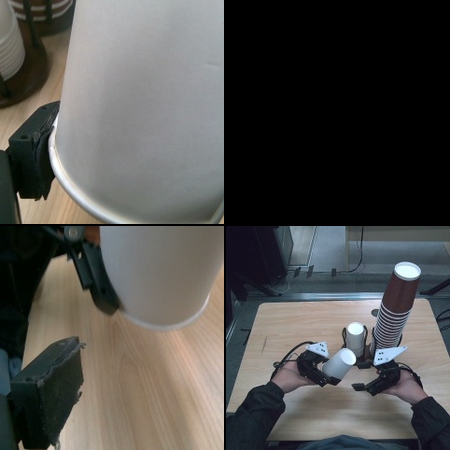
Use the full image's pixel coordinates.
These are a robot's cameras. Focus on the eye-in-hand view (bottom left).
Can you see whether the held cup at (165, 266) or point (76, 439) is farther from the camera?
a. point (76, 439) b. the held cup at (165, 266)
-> a
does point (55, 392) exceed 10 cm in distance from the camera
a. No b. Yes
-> a
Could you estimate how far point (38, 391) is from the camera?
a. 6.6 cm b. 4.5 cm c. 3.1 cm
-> a
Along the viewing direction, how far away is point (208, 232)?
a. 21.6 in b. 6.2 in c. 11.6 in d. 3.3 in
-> d
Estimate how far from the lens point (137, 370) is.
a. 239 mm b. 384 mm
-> a
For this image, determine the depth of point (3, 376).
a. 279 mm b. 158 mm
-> a
